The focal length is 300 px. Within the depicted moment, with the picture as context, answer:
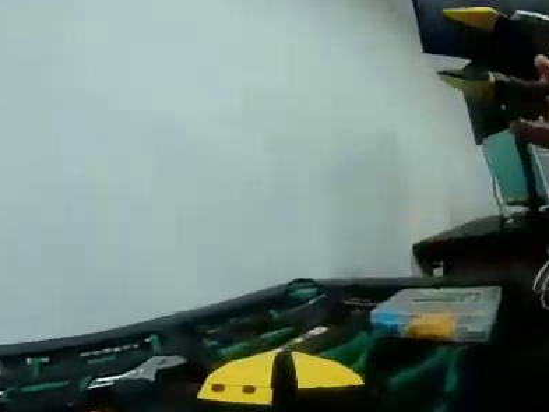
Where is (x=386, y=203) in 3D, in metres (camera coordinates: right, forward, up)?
(0.451, 1.136, 0.014)

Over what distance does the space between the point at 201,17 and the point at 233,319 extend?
2.760 ft

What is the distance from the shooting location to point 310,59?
3.289 feet

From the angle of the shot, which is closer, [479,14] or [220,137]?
[479,14]

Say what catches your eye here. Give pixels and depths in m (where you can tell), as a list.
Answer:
- open toolbox [259, 341]: 0.287 m
- dark table [524, 362]: 0.113 m
- silver wrench [136, 372]: 0.215 m
- small clear parts case [440, 312]

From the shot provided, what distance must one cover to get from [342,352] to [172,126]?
0.632 meters

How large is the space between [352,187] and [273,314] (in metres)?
0.727

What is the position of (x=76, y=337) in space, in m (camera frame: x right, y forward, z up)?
(-0.395, 0.440, -0.249)

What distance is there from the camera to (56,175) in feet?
1.620

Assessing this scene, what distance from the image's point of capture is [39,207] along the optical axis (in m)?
0.463

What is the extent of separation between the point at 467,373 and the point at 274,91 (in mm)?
884

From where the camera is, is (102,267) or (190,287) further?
(190,287)

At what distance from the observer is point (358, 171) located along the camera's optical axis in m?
1.055

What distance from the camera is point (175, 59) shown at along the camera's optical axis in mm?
695

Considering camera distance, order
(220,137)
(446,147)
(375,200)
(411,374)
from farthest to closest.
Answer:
(446,147), (375,200), (220,137), (411,374)

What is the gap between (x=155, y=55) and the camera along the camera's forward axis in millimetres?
663

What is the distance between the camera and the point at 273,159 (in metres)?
0.836

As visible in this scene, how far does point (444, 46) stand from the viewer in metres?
0.418
